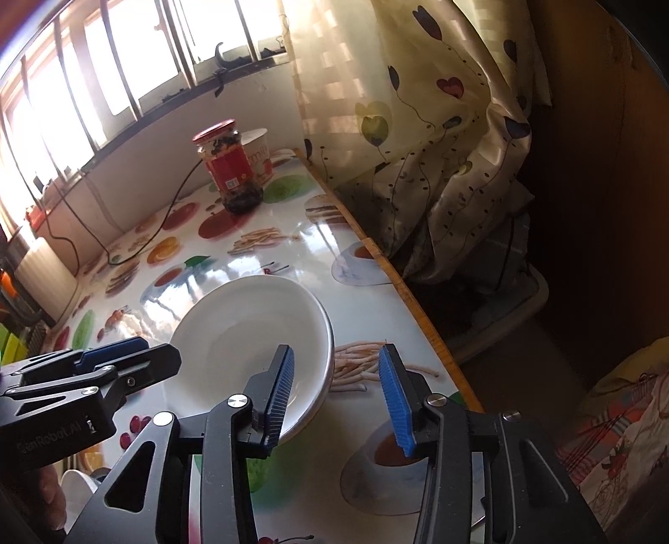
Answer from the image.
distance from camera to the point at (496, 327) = 49 cm
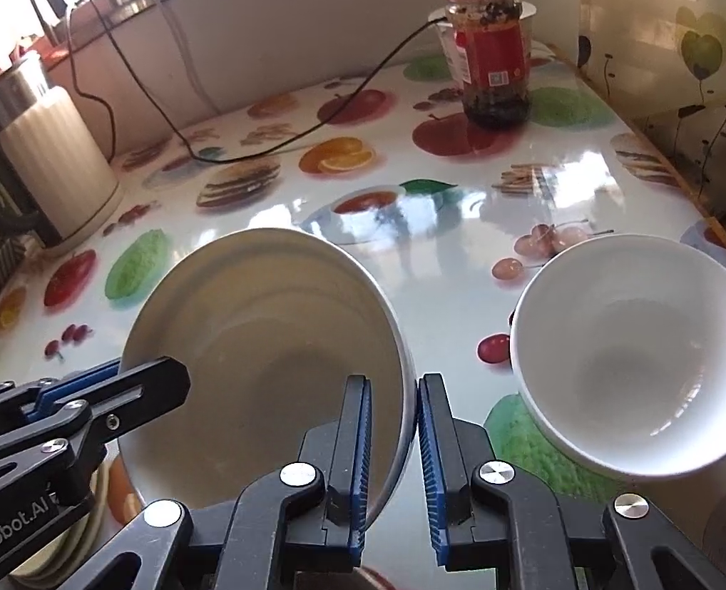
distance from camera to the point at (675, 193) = 25 cm
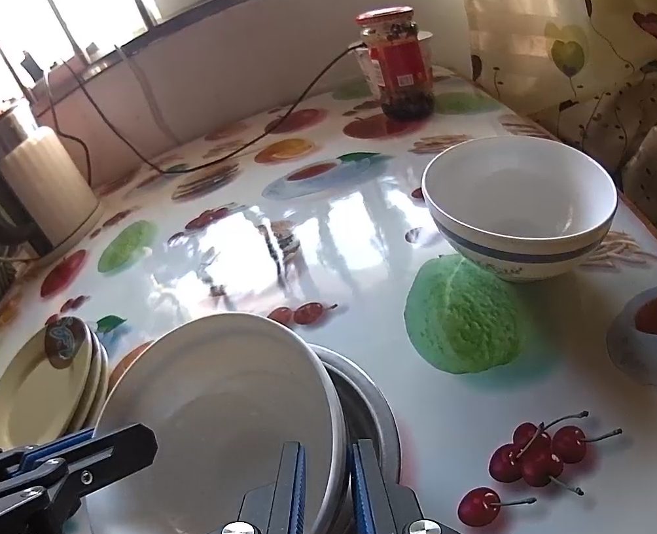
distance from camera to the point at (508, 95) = 51 cm
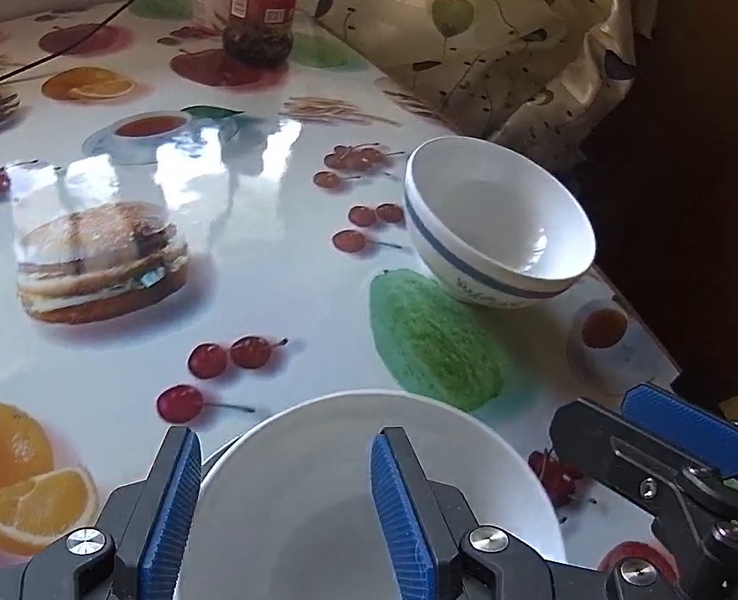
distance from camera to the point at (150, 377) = 21 cm
